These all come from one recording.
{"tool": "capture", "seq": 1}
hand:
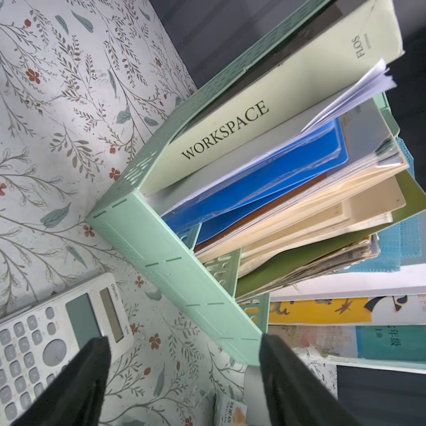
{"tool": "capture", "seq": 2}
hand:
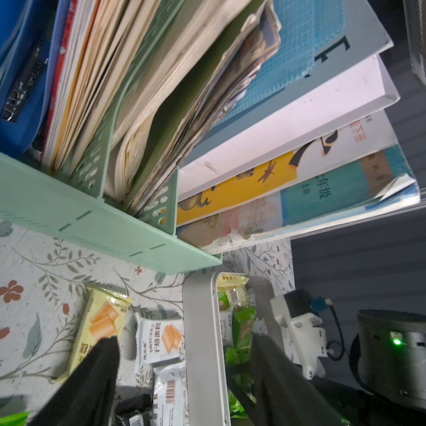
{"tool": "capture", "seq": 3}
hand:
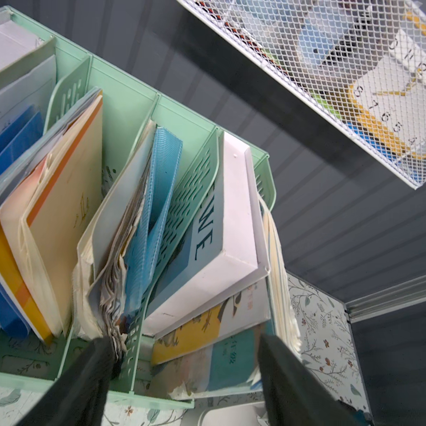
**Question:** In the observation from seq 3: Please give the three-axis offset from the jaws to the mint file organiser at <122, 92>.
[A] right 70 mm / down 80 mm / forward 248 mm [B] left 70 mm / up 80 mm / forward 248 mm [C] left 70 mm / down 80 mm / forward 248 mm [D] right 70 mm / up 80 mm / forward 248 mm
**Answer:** B

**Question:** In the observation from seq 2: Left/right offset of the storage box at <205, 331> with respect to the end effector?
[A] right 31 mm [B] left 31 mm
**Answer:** A

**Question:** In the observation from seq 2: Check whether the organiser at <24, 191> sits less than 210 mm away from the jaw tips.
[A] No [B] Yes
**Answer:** B

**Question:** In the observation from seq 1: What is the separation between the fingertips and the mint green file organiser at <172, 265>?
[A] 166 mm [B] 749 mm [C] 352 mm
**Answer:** A

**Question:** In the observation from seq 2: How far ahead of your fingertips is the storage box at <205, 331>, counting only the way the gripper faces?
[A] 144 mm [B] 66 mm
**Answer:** A

